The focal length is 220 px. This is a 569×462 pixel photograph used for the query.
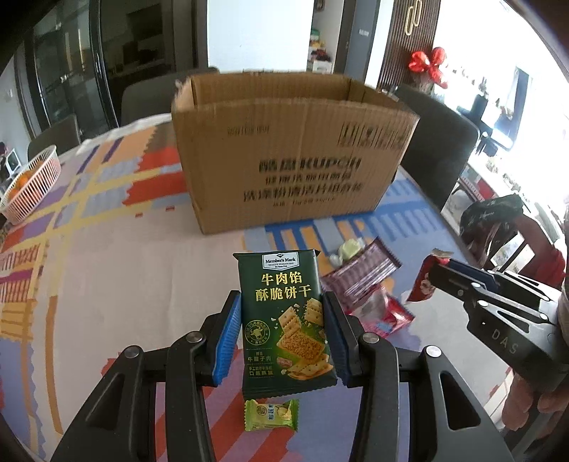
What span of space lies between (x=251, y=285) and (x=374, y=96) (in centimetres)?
27.8

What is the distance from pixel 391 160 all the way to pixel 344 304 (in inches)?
6.42

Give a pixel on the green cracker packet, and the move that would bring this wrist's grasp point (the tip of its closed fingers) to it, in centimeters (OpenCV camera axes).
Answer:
(286,320), offset (0.3, 0.7, -1.9)

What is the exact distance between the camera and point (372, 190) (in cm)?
24.5

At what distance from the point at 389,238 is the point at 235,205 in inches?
7.78

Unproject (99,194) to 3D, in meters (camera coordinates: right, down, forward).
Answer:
(-0.329, -0.086, 0.286)

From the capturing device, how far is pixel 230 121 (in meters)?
0.14

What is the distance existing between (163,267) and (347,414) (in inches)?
9.46

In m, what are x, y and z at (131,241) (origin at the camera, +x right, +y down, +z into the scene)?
(-0.195, 0.000, 0.235)

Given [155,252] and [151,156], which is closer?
[155,252]

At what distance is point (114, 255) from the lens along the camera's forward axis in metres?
0.22

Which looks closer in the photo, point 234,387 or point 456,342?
point 234,387

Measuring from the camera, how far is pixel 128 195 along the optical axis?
0.28m

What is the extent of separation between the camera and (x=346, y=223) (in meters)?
0.27

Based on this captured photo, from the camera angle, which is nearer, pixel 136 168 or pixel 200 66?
pixel 136 168

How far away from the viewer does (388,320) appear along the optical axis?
0.18 meters

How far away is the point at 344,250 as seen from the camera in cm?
23.6

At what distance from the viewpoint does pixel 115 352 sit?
0.15 metres
